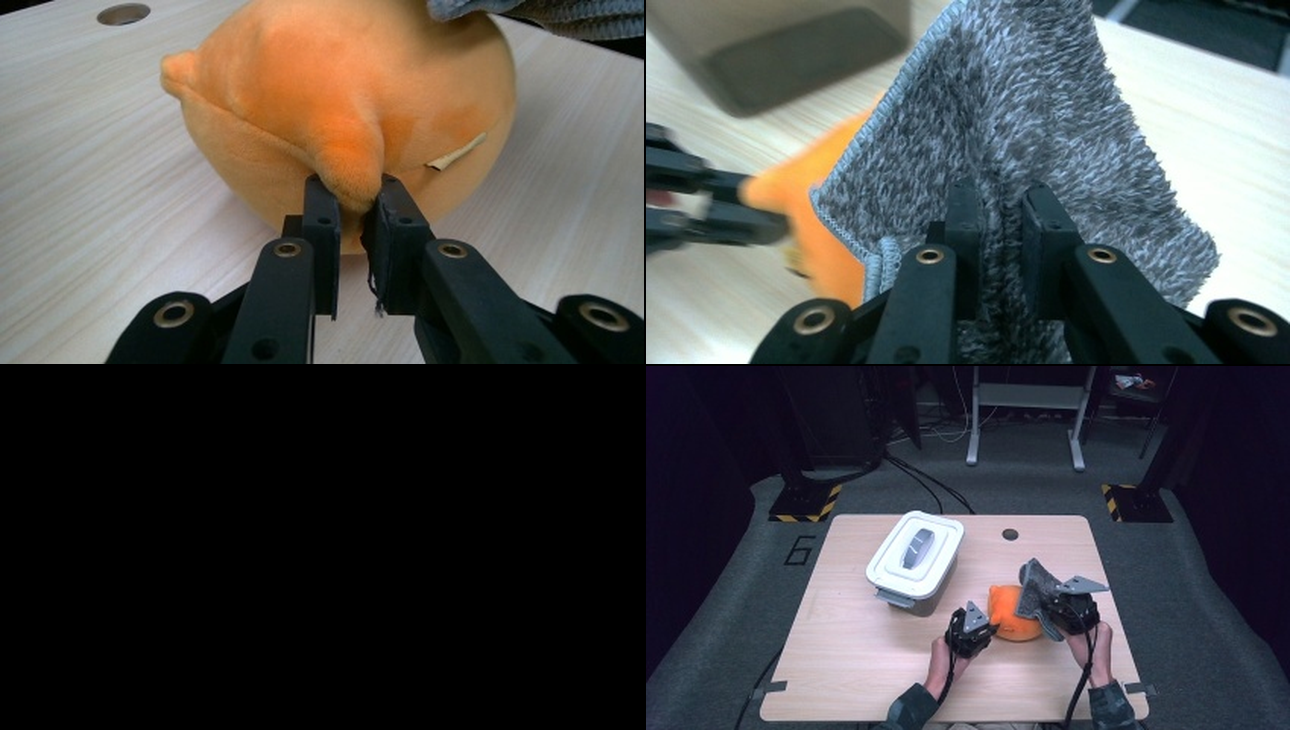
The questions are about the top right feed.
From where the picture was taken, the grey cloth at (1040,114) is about 97 mm away.
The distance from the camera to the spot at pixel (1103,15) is 1581 mm.
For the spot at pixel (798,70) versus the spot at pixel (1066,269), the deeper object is the spot at pixel (798,70).
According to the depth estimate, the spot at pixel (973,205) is 86 mm from the camera.
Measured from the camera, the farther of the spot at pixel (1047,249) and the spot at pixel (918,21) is the spot at pixel (918,21).
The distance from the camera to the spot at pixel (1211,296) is 221 mm.
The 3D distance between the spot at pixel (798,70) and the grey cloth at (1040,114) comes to 272 mm.
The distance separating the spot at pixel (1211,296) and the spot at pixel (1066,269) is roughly 212 mm.
